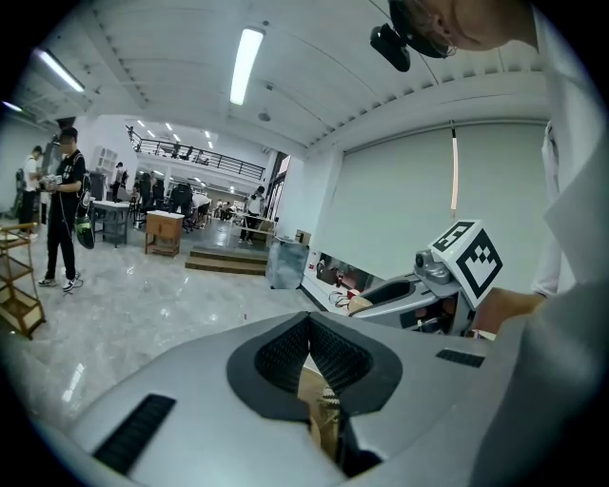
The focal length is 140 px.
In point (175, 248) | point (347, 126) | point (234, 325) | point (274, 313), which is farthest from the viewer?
point (175, 248)

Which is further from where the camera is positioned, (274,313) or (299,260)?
(299,260)

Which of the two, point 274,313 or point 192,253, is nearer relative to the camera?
point 274,313

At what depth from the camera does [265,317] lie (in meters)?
1.498

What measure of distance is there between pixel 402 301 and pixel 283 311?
1.803 meters

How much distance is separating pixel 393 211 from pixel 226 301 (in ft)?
7.324

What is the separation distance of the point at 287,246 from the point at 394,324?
6.843 ft

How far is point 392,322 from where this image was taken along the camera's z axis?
13.4cm

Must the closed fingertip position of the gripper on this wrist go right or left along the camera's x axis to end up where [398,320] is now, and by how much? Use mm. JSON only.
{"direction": "right", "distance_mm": 95}

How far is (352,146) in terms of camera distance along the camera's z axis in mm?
2101

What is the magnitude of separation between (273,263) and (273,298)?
1.808 ft

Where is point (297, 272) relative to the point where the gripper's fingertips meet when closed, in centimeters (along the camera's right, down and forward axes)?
(-14.8, 45.5, 225.1)

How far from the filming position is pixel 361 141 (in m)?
1.885

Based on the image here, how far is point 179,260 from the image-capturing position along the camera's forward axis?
2.057m

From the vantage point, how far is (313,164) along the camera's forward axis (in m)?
2.759

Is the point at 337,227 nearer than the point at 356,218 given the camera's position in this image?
No

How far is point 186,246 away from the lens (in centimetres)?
236.8

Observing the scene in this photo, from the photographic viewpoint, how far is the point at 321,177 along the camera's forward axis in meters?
2.449

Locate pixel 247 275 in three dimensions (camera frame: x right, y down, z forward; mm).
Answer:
(-1035, 596, 2433)

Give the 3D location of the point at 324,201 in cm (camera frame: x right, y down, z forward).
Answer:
(31.7, -68.0, 230.9)

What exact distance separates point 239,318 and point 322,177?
8.048 ft

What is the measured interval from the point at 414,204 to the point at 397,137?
0.989 meters

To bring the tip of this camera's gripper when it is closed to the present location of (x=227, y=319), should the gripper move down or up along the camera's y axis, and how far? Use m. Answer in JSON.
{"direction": "down", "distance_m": 0.738}

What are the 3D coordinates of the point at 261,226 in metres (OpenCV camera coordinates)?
(-1.200, -0.414, 3.759)

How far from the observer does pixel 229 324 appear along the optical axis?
1.201 metres

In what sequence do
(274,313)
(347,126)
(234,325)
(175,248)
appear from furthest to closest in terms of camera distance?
1. (175,248)
2. (347,126)
3. (274,313)
4. (234,325)

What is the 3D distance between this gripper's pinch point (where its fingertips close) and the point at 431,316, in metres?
0.139
